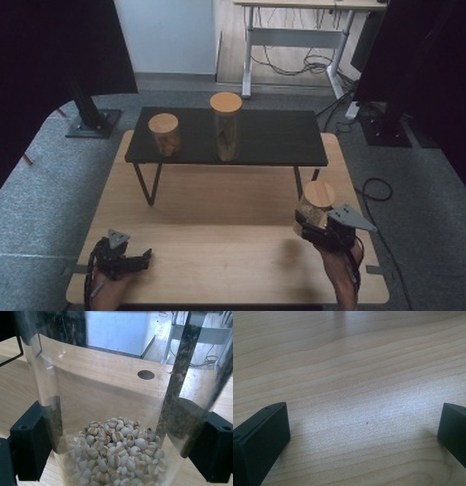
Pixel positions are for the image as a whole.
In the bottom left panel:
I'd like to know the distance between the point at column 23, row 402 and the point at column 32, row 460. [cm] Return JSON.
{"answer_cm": 32.0}
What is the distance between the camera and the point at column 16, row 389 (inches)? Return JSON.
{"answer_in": 14.9}
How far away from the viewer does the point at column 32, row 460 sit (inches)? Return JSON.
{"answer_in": 2.7}
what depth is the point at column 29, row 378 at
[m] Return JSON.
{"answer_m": 0.419}
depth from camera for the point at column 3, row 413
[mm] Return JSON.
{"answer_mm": 317}
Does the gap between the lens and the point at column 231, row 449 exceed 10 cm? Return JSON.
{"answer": false}
